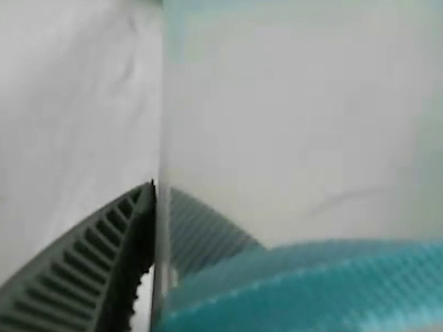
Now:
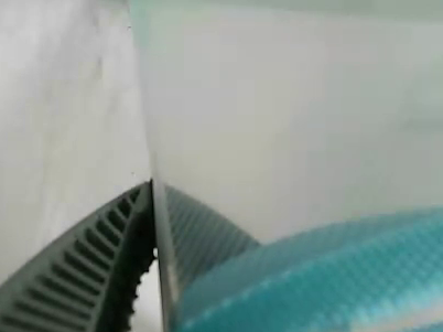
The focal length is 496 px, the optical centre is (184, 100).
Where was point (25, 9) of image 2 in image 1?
[62, 3]
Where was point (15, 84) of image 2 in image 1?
[43, 76]
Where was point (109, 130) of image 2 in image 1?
[131, 131]
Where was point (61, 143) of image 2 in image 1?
[81, 139]
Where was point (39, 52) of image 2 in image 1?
[70, 47]
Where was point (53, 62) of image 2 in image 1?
[83, 58]
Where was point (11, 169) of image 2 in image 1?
[28, 159]
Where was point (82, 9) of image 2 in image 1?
[118, 9]
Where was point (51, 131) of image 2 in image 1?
[73, 126]
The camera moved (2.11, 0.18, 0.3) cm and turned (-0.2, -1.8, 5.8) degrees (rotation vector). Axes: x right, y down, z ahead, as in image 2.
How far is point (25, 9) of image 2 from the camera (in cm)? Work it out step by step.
Same point in image 1: (62, 3)
Lens distortion: small
Corrected for the turn = (62, 3) rotated by (0.2, 1.8, -5.8) degrees = (69, 14)
Shift in x = 69 - 25 = 44 px
Pixels from centre = 69 - 184 = -115 px
Depth = (focal length × move right - pixels from centre × move ahead) / shift = (496 × 2.11 - (-115) × 0.3) / 44 = (1046.56 - (-34.5)) / 44 = 1081.06 / 44 = 24.6 cm
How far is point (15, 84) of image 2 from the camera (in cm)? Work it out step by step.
Same point in image 1: (43, 76)
Lens distortion: small
Corrected for the turn = (43, 76) rotated by (0.2, 1.8, -5.8) degrees = (58, 88)
Shift in x = 58 - 15 = 43 px
Pixels from centre = 58 - 184 = -126 px
Depth = (focal length × move right - pixels from centre × move ahead) / shift = (496 × 2.11 - (-126) × 0.3) / 43 = (1046.56 - (-37.8)) / 43 = 1084.36 / 43 = 25.2 cm
